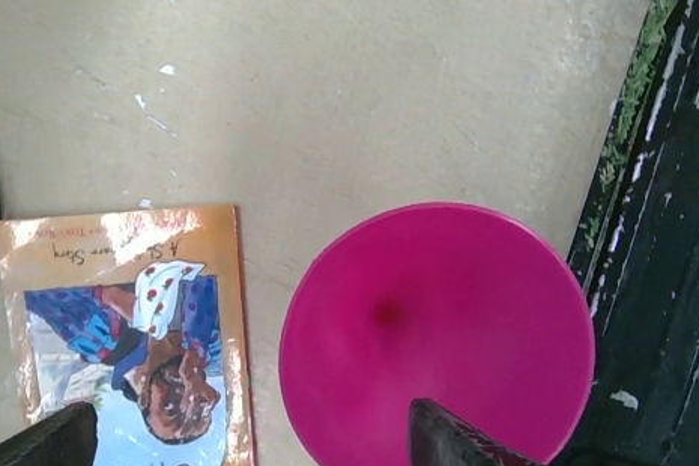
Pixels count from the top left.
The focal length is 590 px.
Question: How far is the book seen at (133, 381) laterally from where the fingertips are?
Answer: Left by 7.4 centimeters.

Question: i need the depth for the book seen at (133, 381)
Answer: About 32.5 centimeters.

